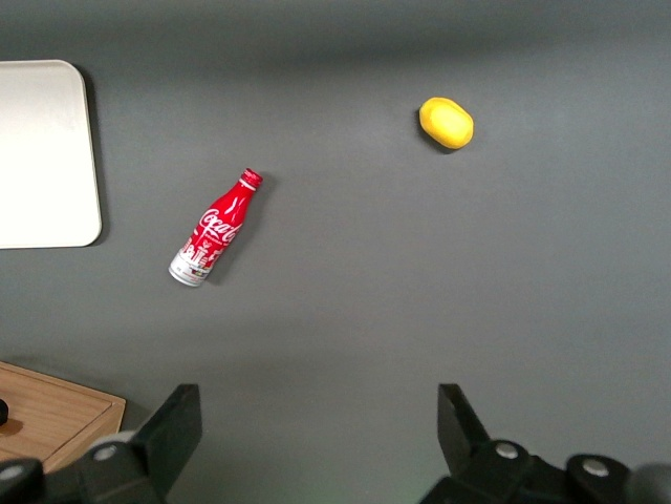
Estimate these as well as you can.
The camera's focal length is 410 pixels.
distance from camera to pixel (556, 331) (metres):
0.630
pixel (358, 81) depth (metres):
0.572
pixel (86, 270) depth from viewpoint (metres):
0.618
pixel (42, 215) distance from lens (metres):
0.604
